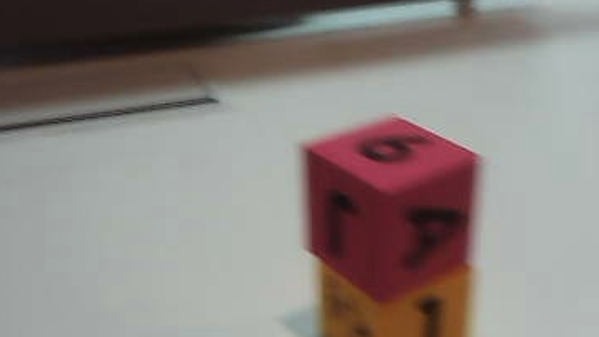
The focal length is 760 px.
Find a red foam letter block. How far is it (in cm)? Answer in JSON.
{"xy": [387, 194], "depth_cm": 27.3}
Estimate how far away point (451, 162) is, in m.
0.291
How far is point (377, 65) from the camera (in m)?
0.688
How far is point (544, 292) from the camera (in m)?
0.391
